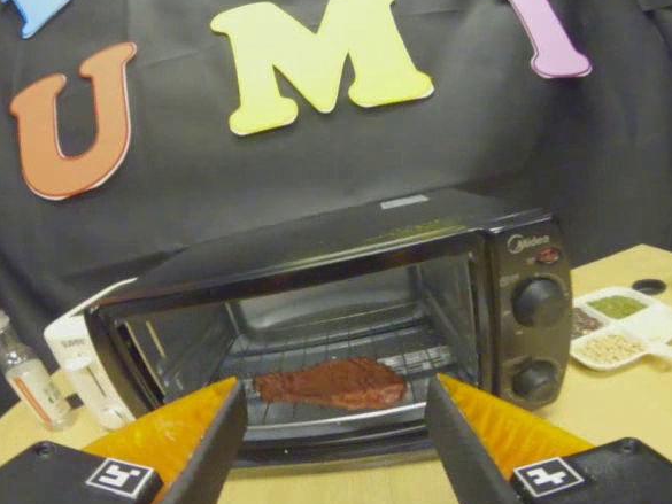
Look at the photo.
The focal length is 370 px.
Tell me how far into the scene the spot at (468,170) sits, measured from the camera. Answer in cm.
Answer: 59.9 cm or so.
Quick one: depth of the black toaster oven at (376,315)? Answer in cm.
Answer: Estimated at 44.0 cm.
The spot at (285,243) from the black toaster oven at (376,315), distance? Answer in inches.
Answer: I get 7.4 in.
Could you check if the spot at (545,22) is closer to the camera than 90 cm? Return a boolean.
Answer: True
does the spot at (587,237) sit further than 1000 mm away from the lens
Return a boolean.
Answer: False
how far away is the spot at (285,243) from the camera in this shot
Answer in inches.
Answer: Depth: 12.0 in.
